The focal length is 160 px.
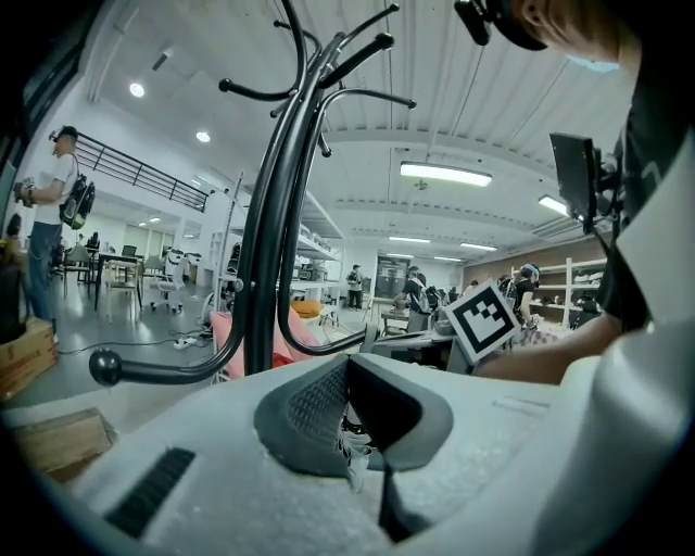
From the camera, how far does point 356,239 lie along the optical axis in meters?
4.32

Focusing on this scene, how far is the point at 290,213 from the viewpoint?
16.3cm

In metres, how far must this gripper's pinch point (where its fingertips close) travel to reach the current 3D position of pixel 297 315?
1.22

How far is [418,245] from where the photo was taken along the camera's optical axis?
13.391ft

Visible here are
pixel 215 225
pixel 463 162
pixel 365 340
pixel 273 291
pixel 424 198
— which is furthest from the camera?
pixel 215 225

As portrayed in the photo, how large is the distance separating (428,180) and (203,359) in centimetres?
384.2

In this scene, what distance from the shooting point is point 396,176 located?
2472 mm

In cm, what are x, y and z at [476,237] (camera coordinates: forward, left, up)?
(360.6, -335.5, 98.3)

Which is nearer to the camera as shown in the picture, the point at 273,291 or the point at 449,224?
the point at 273,291

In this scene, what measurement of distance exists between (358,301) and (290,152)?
13.657ft

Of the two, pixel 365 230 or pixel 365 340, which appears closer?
pixel 365 340

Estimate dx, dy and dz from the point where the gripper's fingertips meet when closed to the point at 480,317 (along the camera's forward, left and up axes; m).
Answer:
(0.030, -0.129, 0.009)

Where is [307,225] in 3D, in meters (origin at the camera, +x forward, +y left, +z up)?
(2.397, 0.607, 0.752)

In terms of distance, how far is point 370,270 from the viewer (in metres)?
4.22

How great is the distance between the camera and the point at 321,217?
2.00 m

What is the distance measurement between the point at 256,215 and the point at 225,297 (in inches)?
106.07

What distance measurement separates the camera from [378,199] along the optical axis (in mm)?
3383

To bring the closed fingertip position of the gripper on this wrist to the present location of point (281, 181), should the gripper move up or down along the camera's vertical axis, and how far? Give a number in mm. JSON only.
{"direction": "up", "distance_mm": 148}

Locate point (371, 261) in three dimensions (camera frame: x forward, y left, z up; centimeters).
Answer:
(422.3, -62.5, 35.5)

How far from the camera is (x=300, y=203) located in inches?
6.64

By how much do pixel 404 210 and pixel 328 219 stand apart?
7.249ft

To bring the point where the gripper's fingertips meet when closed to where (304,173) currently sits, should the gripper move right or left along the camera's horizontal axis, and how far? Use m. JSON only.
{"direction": "left", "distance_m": 0.057}

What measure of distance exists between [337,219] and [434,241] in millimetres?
2617

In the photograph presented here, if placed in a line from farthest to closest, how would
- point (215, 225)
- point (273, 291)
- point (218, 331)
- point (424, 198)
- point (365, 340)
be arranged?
1. point (215, 225)
2. point (424, 198)
3. point (218, 331)
4. point (365, 340)
5. point (273, 291)

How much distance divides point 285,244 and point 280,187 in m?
0.06

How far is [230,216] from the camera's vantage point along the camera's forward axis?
48.15 inches

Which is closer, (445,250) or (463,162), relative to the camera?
(463,162)
